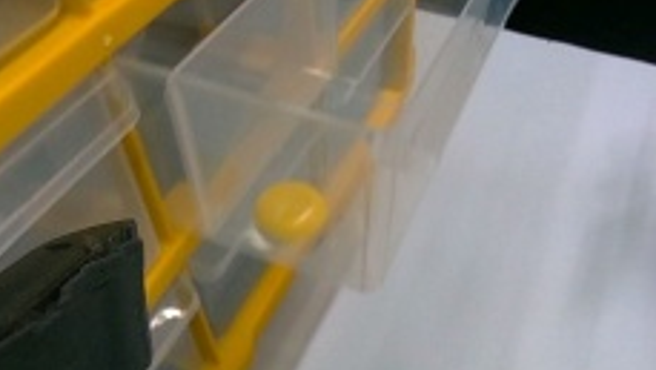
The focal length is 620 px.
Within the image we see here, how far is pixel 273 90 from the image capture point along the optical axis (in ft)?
0.806

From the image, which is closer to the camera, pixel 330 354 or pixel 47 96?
pixel 47 96

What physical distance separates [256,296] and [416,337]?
0.091 metres

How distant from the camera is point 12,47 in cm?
16.1

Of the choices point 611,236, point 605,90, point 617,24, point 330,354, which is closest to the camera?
point 330,354

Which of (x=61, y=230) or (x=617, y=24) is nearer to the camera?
(x=61, y=230)

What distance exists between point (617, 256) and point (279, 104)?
11.25 inches

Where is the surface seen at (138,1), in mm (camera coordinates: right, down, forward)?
(-53, -52, 187)

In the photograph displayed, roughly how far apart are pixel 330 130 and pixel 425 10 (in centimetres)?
11.6

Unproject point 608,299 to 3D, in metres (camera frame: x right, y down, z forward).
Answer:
(0.167, 0.068, 0.351)

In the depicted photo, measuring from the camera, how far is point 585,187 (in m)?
0.413

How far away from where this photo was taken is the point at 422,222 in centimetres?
39.8

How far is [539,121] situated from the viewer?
1.512ft

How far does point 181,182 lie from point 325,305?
0.161 meters

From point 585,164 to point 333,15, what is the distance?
24.3 cm

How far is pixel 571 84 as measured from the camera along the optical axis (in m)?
0.490

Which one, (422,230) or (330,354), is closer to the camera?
(330,354)

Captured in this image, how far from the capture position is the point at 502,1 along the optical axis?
8.57 inches

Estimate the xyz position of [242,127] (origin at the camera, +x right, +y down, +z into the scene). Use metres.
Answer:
(-0.025, -0.017, 0.188)

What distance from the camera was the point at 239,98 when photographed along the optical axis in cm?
17.9

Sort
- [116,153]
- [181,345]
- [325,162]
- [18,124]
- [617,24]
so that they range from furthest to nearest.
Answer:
[617,24]
[181,345]
[116,153]
[325,162]
[18,124]

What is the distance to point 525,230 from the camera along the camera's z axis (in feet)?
1.278

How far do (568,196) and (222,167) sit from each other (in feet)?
0.929
